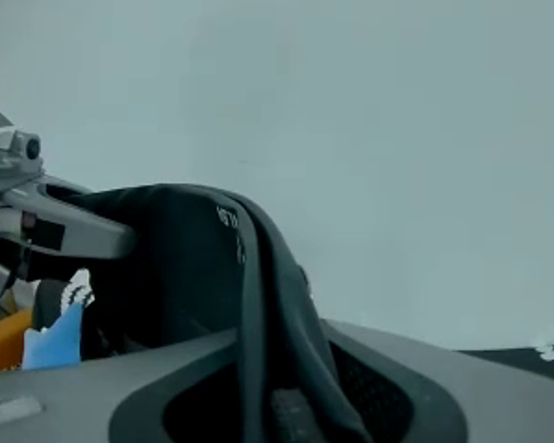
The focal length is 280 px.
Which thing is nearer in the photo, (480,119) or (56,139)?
(480,119)

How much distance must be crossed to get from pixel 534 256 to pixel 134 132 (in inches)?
34.21

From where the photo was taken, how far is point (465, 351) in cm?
46.2

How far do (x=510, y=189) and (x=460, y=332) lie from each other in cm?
28.3

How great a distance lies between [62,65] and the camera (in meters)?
0.669

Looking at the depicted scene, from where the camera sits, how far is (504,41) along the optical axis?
31.6cm

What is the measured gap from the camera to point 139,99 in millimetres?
581

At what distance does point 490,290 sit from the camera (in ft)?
1.392

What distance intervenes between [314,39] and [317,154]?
0.677ft

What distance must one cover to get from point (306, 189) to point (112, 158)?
1.664 feet

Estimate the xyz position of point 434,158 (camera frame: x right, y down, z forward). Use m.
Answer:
(0.258, -0.100, 0.408)

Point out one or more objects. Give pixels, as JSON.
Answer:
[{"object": "backpack", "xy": [176, 258]}]

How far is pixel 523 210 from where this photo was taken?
1.227 feet

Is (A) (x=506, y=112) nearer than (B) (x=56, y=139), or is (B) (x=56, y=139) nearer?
(A) (x=506, y=112)

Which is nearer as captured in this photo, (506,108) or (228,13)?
(506,108)

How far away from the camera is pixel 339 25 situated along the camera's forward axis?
0.403 meters

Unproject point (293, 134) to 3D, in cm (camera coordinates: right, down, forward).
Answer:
(2.8, -15.4, 47.9)

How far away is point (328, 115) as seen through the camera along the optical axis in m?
0.450
